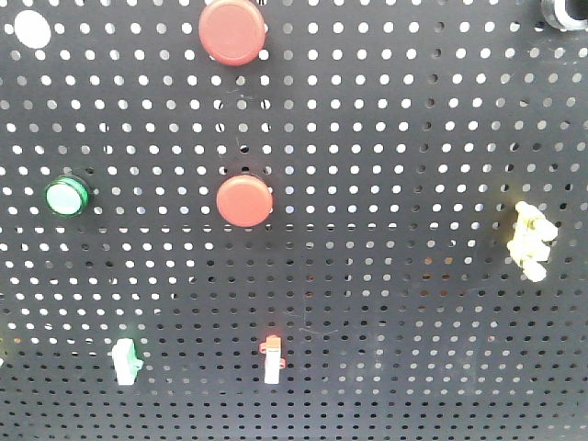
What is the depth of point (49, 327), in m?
0.39
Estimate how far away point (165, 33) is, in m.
0.28
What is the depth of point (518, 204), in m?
0.34
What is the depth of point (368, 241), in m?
0.35
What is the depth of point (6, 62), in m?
0.29
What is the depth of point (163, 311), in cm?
38.0
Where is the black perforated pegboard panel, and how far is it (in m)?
(236, 220), 0.317 m
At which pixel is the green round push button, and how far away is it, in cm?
(67, 196), 32.0 cm
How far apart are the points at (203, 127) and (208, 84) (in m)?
0.03
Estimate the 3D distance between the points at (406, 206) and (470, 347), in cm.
15.5
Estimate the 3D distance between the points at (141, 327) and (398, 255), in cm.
22.6
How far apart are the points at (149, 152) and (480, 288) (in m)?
0.28
